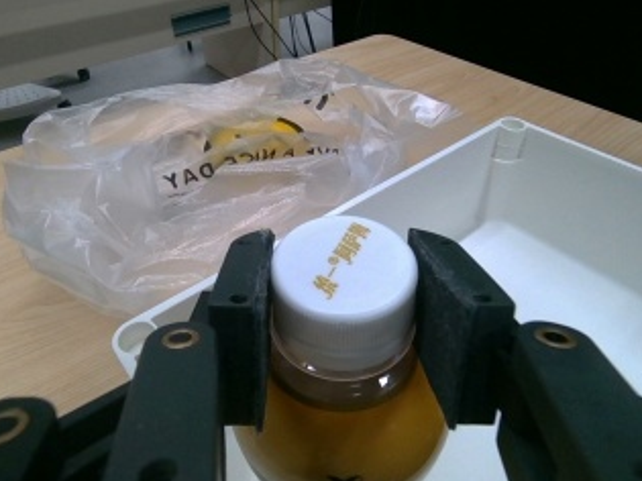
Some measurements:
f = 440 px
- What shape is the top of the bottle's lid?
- The top of the lid is round.
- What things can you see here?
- I can see a capped bottle of amber liquid held between dark gripper fingers, a white tray, a clear plastic bag and a wood-look table.
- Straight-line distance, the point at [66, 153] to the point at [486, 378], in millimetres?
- ~291 millimetres
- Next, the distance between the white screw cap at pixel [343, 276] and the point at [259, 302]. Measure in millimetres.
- ~18 millimetres
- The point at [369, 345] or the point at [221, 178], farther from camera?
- The point at [221, 178]
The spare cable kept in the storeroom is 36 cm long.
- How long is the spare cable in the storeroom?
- The spare cable in the storeroom is 36 cm long.
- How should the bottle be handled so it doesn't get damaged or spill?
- Grip it firmly but gently, keep it upright, and lower it slowly before letting go.
